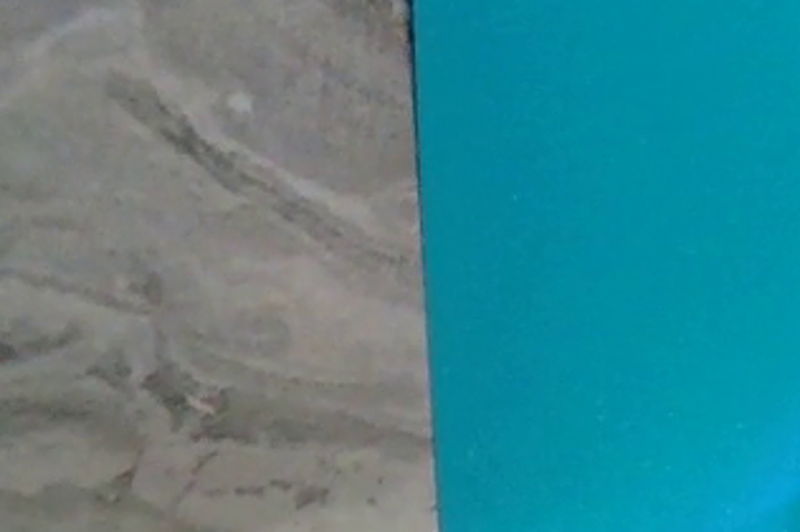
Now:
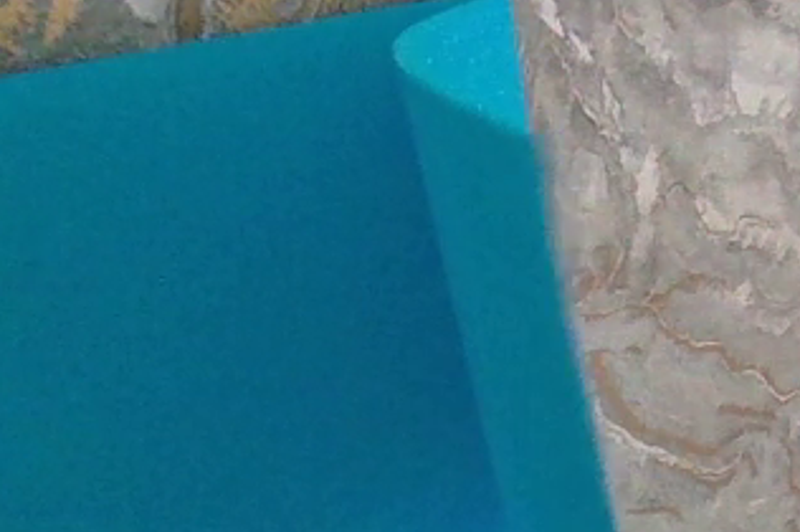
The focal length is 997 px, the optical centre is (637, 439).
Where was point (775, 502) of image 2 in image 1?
out of view
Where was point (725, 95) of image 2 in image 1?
out of view
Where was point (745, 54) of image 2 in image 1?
out of view
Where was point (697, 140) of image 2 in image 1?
out of view
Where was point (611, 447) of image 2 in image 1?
out of view
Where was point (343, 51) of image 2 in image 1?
moved
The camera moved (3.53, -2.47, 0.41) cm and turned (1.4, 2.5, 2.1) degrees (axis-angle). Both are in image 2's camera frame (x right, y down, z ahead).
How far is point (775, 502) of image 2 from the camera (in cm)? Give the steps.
In image 1: out of view, so can't triangulate
Depth by eye ≈ 20.7 cm
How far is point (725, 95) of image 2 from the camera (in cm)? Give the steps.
In image 1: out of view, so can't triangulate
Depth by eye ≈ 15.9 cm
